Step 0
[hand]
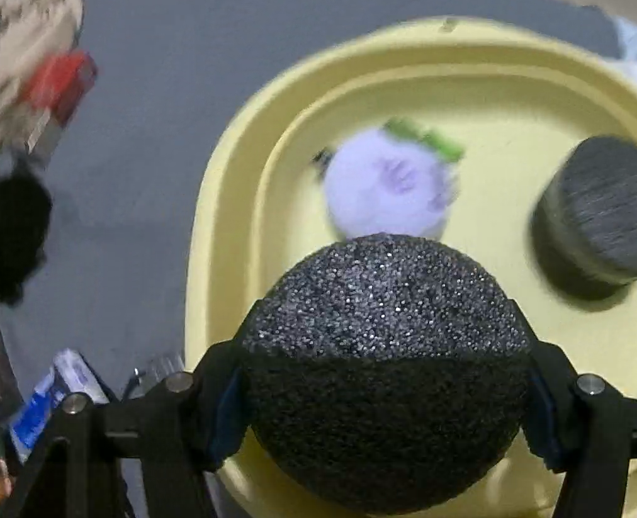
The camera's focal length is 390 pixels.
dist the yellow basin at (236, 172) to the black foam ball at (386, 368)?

Approximately 11.8 centimetres.

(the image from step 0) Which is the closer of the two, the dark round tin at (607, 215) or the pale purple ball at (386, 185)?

The dark round tin is closer to the camera.

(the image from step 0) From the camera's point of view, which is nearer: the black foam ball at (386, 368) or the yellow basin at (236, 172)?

The black foam ball is closer to the camera.

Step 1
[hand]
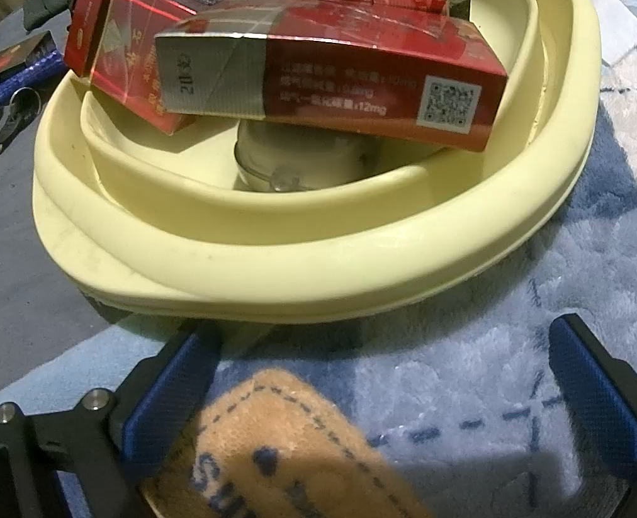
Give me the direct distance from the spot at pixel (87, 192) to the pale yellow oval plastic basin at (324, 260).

I get 7.8 centimetres.

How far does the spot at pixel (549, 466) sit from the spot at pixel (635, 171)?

It's about 11.1 centimetres.

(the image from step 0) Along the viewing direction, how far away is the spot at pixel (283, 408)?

Close to 8.3 centimetres.

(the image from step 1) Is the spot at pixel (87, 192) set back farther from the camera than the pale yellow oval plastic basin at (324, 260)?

Yep.

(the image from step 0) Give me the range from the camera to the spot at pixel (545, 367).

Around 7.5 centimetres.

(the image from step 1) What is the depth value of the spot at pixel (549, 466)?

7.6 centimetres.

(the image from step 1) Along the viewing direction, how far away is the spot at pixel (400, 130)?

Its depth is about 8.2 centimetres.

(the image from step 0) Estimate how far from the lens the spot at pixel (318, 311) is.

Depth: 8.6 centimetres.

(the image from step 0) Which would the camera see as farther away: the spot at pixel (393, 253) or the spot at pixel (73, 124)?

The spot at pixel (73, 124), it's more distant.

